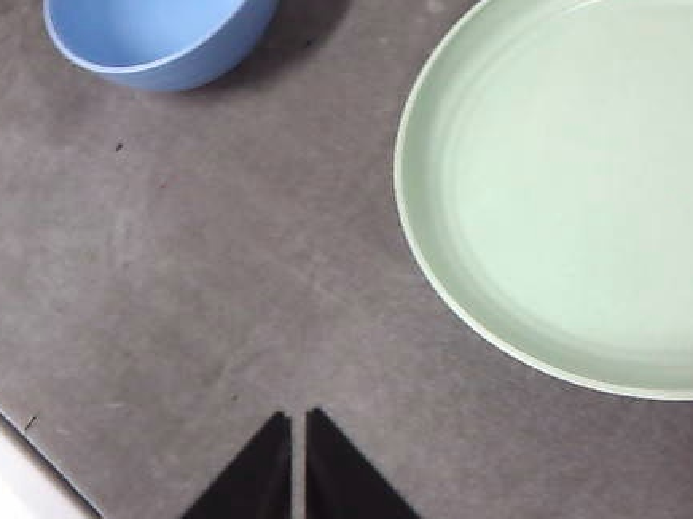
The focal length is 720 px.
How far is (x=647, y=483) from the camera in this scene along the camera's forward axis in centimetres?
27.2

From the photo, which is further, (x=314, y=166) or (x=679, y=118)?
(x=314, y=166)

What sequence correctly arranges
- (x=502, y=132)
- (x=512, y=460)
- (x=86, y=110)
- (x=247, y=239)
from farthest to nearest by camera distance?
1. (x=86, y=110)
2. (x=247, y=239)
3. (x=502, y=132)
4. (x=512, y=460)

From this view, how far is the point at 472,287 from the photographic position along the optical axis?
305 mm

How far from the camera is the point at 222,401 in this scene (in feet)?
1.092

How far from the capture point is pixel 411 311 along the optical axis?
0.321 metres

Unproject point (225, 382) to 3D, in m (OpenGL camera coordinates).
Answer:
(-0.057, -0.058, -0.335)

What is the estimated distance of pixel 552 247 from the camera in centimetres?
30.9

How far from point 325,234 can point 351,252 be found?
0.65 inches

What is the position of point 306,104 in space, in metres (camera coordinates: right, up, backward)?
(-0.021, 0.081, -0.376)

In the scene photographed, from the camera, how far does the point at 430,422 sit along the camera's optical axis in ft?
0.990

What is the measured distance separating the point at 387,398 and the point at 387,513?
0.742ft

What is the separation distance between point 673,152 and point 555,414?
0.389 feet

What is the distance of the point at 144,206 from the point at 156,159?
28 mm

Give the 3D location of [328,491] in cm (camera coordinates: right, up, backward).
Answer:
(-0.2, -3.0, -9.2)

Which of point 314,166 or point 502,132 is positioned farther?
point 314,166

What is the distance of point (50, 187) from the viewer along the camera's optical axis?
0.412m

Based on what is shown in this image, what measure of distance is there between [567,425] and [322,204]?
5.87 inches

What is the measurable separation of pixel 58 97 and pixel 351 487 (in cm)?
40.8

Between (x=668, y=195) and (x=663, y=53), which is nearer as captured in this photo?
(x=668, y=195)

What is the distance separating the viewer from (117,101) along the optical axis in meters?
0.420

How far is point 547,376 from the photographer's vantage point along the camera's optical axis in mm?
294

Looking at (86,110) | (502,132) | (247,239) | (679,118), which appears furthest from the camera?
(86,110)
